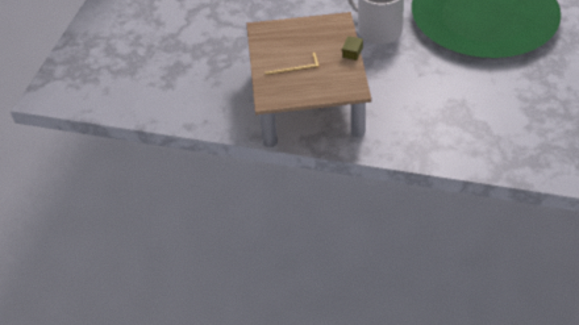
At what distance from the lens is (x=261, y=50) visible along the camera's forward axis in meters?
1.349

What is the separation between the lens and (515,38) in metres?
1.462

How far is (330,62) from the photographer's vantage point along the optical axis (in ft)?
4.334

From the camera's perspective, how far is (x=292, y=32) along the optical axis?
137.4cm

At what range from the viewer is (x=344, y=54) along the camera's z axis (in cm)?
132.0

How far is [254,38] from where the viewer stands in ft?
4.491

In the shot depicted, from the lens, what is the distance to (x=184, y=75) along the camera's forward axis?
57.36 inches

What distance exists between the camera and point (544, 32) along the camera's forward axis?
1.457 meters

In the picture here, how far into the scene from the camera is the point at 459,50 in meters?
1.434
